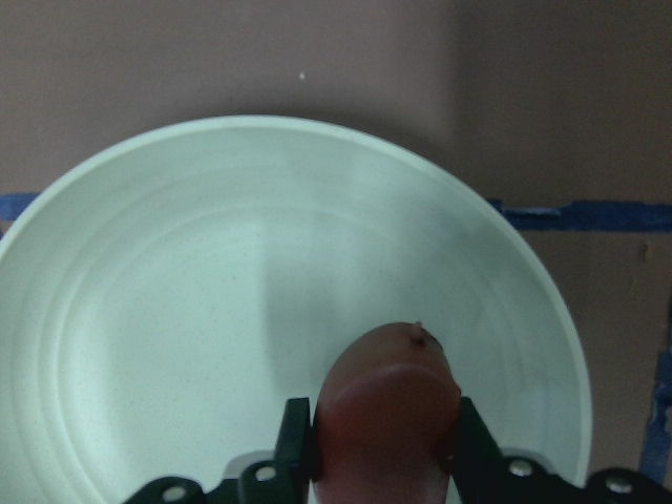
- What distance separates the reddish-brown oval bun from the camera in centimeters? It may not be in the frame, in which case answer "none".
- approximately 12.6 cm
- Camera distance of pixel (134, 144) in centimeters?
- approximately 13.5 cm
